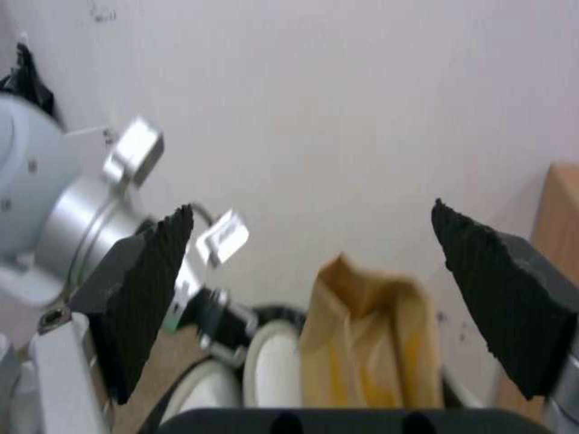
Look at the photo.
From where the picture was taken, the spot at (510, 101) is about 454 millimetres away.
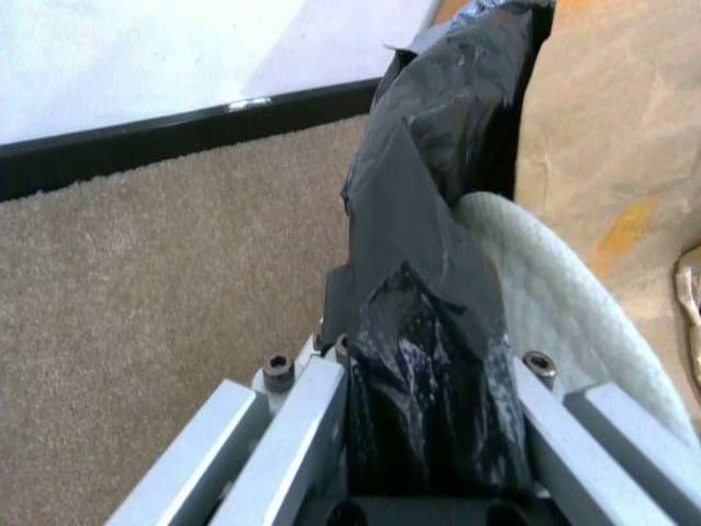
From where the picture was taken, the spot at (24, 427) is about 310 millimetres away.
